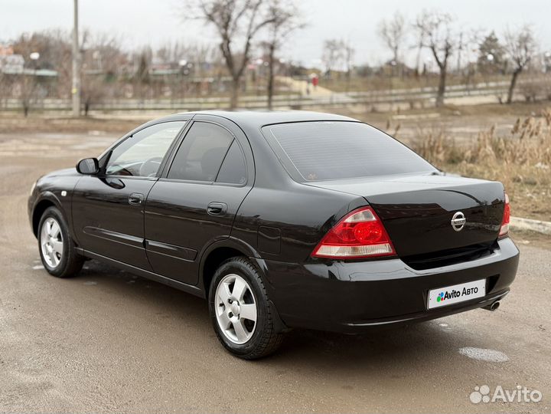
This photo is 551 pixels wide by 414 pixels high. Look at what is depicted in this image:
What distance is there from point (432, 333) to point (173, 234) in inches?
76.7

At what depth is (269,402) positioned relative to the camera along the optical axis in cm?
368

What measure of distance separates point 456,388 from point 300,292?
1.03 meters

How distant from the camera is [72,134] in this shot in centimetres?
2650

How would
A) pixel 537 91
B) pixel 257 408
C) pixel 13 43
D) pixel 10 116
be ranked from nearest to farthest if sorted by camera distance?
1. pixel 257 408
2. pixel 10 116
3. pixel 537 91
4. pixel 13 43

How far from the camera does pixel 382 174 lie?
453 centimetres

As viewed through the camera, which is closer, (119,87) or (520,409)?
(520,409)

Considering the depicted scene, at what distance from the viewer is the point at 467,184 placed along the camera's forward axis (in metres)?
4.23

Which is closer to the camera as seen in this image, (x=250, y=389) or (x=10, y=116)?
(x=250, y=389)

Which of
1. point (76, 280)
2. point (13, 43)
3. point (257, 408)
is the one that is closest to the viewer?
point (257, 408)

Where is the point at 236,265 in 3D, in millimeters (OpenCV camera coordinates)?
(-244, 362, 4254)

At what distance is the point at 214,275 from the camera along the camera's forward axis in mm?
4449

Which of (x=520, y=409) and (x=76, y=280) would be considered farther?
(x=76, y=280)

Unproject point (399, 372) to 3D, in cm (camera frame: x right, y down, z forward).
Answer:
(75, 99, 412)

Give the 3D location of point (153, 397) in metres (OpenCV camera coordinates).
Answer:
(-0.66, 1.04, 3.75)

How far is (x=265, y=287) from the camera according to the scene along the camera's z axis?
4070 millimetres

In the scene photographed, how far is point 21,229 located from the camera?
8578 millimetres

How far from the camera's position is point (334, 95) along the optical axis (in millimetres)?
67812

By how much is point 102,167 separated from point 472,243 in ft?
10.4

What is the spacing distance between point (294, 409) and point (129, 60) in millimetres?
77577

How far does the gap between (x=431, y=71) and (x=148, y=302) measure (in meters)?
60.3

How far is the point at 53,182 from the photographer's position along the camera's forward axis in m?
6.36

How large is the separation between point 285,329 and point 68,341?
155cm
